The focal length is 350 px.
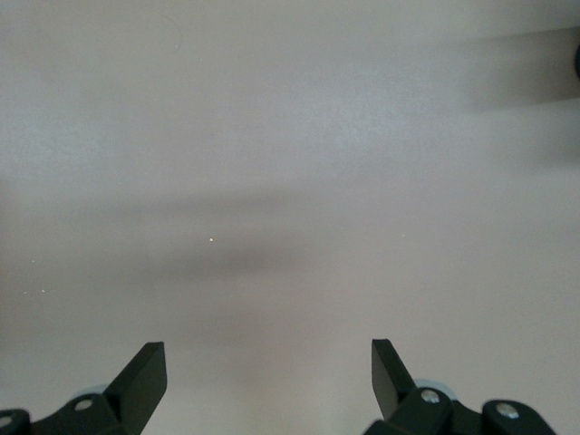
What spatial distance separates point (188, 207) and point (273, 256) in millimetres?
160

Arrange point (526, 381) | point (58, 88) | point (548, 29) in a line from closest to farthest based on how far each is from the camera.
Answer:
point (548, 29)
point (58, 88)
point (526, 381)

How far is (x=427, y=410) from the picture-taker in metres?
0.099

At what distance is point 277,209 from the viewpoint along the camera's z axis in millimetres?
566

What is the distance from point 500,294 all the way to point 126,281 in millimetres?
631

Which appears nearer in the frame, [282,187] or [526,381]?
[282,187]

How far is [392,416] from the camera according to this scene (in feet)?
0.291

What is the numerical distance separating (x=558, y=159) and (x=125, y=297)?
0.738 m

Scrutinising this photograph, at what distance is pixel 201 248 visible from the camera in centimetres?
58.3

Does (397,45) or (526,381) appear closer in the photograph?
(397,45)

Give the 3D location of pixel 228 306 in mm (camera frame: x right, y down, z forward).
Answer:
(-109, 150, 600)

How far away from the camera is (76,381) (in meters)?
0.639

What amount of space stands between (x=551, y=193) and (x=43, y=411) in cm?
96.8

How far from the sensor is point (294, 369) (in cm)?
61.8

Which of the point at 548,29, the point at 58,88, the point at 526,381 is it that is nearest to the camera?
the point at 548,29

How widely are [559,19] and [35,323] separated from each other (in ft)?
3.185

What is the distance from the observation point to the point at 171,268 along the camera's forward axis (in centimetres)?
59.1

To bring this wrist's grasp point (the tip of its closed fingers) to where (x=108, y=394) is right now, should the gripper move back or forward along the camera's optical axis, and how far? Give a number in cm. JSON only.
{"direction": "back", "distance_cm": 5.1}

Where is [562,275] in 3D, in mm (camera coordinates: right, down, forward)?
(441, 93, 567)

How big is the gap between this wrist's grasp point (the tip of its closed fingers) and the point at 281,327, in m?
0.458

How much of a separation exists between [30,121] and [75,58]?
0.126 meters

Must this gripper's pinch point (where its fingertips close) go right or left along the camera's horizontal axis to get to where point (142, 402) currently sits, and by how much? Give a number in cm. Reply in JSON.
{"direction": "left", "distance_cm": 4.4}

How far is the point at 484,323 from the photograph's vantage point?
1.929ft

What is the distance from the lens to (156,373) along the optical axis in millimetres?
141

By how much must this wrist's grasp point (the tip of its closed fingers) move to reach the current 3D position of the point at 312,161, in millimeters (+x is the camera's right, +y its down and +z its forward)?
(42, -149, 386)

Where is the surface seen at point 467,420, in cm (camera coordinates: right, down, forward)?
(5.1, 5.9, 10.1)
